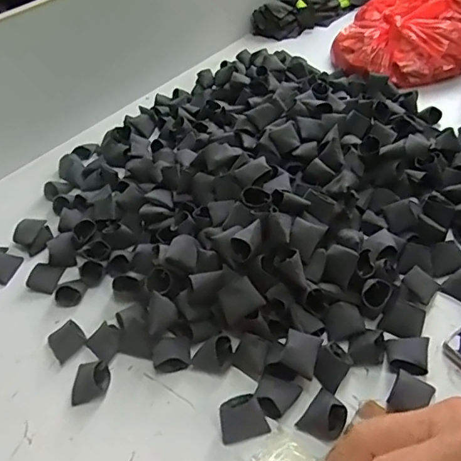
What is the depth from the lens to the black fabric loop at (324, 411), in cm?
45.2
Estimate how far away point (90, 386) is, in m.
0.51
